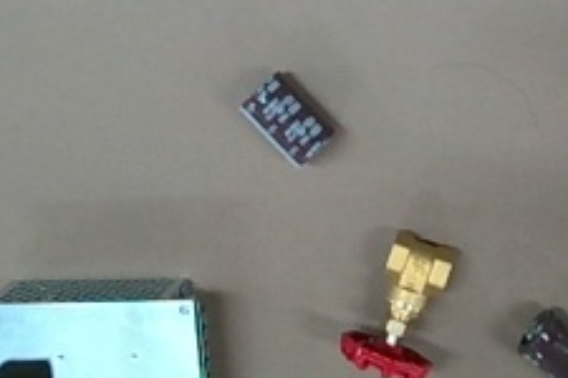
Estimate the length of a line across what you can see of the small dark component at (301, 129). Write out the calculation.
Actual span: about 4.9 cm
Edge pixels: (260, 88), (324, 152)
Span in the image = sqrt((324 - 260)^2 + (152 - 88)^2) = 91 px
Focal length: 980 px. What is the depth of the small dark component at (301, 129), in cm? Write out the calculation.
Depth = focal length * actual span / span in the image = 980 * 4.9 / 91 = 52.8 cm
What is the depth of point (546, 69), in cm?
53.5
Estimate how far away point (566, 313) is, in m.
0.55
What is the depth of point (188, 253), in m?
0.56
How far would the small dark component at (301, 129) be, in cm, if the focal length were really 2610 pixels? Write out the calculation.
Depth = focal length * actual span / span in the image = 2610 * 4.9 / 91 = 140.5 cm
